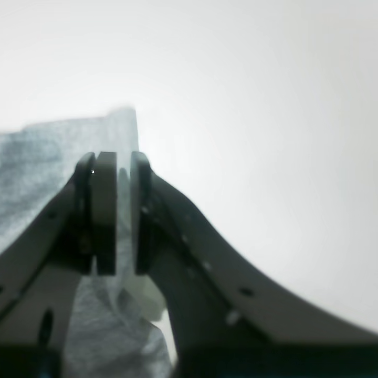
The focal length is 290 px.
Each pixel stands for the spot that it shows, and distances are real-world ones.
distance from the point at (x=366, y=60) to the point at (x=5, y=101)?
About 23.6 centimeters apart.
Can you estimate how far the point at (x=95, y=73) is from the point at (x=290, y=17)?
Looks like 13.1 centimeters.
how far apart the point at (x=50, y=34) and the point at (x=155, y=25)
6.4 centimeters
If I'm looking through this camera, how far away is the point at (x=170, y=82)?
Roughly 18.0 centimeters from the viewpoint.
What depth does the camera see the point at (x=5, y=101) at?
15.8 centimeters, roughly.
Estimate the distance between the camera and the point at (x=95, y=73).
The point at (x=95, y=73) sits about 17.0 centimeters away.
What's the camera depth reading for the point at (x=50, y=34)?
Maybe 16.1 centimeters.
